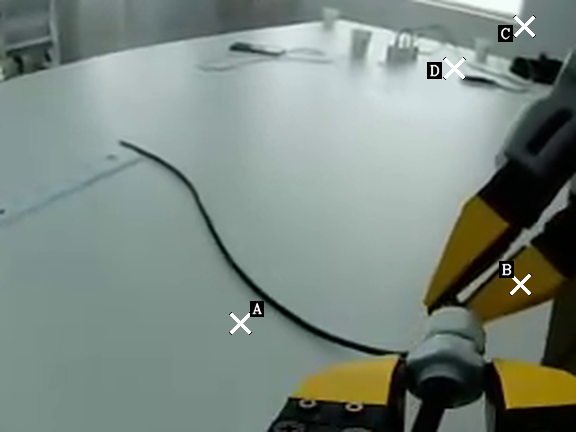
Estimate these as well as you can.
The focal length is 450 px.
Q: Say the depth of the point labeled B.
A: 15.3 centimetres
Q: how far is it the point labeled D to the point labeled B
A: 143.4 centimetres
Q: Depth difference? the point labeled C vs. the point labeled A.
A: 162.6 centimetres
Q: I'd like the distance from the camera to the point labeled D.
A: 139.9 centimetres
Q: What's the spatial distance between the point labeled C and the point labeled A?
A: 235.9 centimetres
